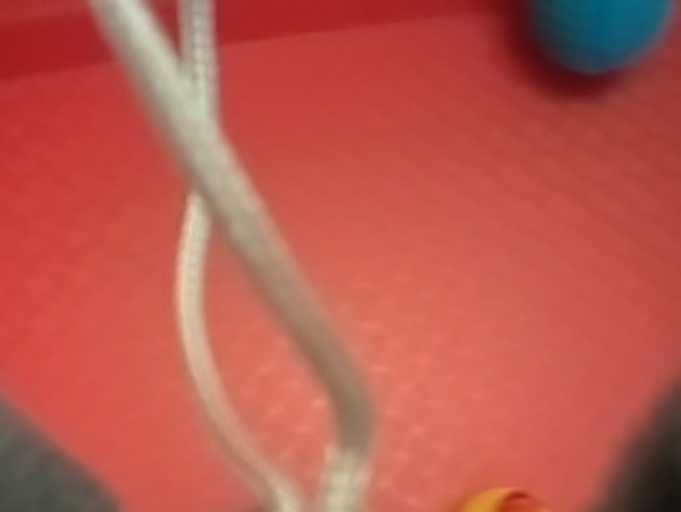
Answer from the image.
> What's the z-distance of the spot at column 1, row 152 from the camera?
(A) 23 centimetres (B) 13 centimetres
A
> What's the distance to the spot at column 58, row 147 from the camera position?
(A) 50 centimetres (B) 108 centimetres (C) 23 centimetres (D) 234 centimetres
C
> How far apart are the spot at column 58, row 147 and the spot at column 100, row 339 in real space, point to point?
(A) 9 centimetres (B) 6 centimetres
B
